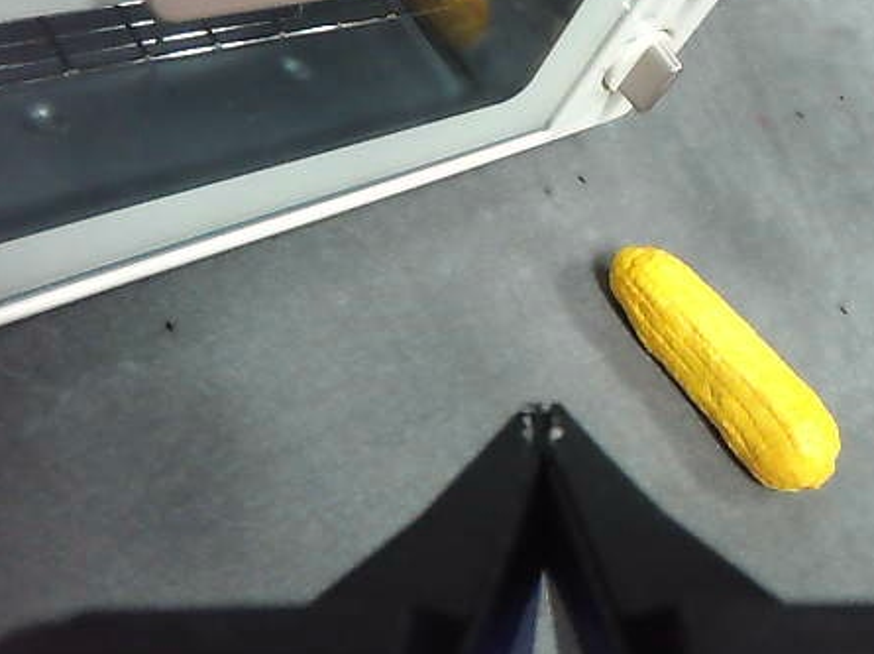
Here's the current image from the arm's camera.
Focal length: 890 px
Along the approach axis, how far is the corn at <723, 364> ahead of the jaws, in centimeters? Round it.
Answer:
25 centimetres more.
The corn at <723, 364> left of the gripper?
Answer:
nope
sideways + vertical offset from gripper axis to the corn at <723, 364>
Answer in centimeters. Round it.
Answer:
Go 8 centimetres to the right and 11 centimetres down.
